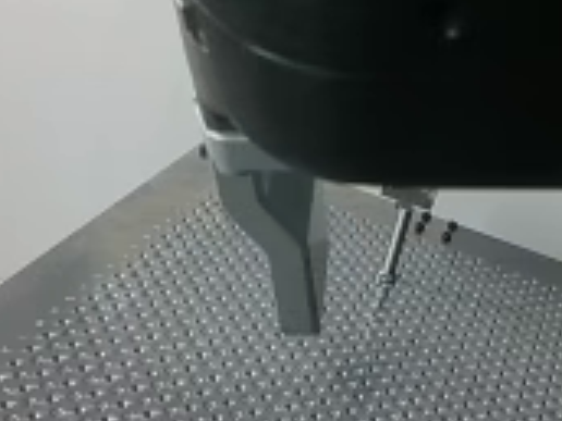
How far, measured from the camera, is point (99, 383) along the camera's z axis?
70.5 cm

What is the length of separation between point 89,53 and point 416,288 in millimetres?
957

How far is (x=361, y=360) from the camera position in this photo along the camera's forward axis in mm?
786

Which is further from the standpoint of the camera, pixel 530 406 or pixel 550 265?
pixel 550 265

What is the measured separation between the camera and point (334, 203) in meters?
1.020

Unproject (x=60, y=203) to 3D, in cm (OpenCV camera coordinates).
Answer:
(-38.7, -1.0, 184.9)

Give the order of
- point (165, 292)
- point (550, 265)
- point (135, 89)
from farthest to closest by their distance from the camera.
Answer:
point (135, 89)
point (550, 265)
point (165, 292)

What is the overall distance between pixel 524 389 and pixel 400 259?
0.201 metres

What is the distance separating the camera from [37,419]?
664 mm

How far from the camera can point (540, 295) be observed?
937mm

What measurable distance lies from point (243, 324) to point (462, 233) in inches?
12.51

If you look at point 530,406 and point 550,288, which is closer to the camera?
point 530,406

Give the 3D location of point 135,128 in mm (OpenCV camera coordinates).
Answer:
(-238, -135, 1719)

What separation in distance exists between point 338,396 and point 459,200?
83.0cm

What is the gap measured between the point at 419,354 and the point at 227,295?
16.7 centimetres

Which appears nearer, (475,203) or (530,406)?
(530,406)

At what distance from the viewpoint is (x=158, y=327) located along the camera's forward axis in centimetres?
77.5

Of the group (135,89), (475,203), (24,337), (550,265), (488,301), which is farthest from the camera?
(135,89)

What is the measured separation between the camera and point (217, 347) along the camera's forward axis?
76.6 cm

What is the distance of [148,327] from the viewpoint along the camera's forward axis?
772 mm

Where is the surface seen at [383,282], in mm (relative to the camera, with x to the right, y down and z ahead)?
(93, 65, 900)

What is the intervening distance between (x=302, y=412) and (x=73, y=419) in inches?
6.14

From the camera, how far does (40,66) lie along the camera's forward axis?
5.718 ft
